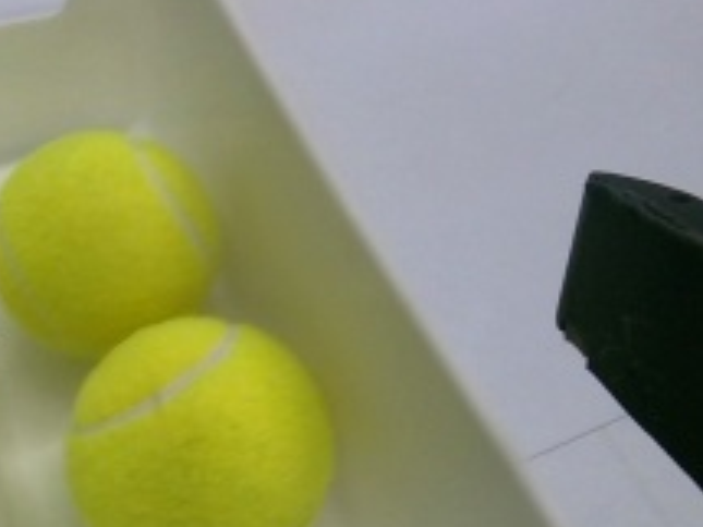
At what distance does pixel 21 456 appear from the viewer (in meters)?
0.194

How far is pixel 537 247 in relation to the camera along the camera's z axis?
0.969ft

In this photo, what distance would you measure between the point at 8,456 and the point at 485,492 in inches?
5.32

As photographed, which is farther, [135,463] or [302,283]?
[302,283]

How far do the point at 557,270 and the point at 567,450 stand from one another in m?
0.073

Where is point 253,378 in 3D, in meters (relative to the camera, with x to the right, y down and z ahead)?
(-0.023, 0.027, 0.163)

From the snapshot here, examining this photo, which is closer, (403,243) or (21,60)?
(21,60)

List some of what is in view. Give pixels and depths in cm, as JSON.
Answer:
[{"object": "tennis ball", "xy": [197, 450], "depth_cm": 15.3}]

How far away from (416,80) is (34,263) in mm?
209

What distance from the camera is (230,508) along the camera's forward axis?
0.155 metres

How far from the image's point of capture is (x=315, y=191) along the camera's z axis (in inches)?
6.48

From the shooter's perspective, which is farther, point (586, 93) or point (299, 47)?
point (586, 93)

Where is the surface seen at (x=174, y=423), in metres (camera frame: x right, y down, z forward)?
(-0.039, 0.036, 0.154)

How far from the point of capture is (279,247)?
0.628 ft

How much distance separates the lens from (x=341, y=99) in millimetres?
315

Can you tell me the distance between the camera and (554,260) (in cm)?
29.3

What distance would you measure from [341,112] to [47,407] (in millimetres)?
175

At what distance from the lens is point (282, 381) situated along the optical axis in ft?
0.554
